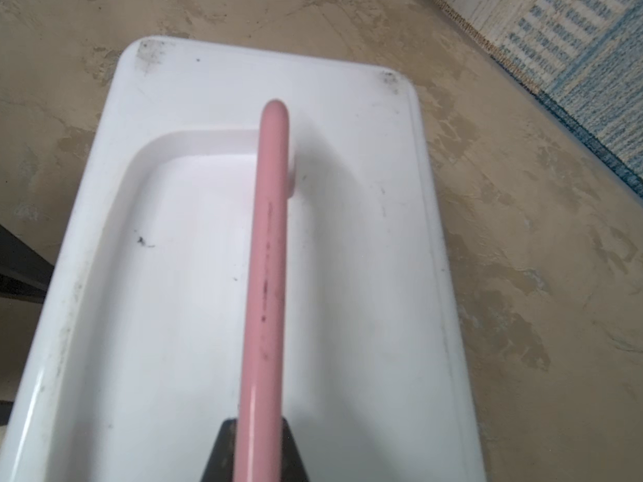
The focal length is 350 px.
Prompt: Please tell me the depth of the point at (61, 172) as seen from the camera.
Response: 24.0 cm

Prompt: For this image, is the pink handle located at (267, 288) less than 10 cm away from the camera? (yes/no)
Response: yes

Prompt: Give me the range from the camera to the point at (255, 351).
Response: 7.2 cm

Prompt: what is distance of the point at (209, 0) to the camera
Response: 36.1 cm

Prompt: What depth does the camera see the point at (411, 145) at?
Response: 15.8 cm

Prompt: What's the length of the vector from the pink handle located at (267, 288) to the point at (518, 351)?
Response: 25.6 cm

